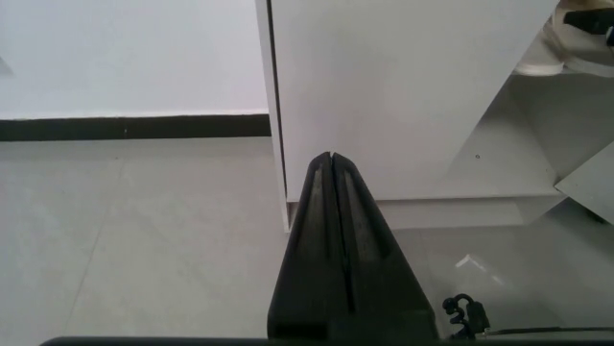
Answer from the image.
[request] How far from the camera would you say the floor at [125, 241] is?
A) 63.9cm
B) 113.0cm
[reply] A
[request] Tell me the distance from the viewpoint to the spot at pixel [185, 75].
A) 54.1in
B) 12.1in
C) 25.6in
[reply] C
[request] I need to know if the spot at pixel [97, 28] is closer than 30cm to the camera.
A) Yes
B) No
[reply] B
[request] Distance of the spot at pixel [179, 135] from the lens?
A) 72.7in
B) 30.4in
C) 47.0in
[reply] B
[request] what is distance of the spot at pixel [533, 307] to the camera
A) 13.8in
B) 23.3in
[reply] B
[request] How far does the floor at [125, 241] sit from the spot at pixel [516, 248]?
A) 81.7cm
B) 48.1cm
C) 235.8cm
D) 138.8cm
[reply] A
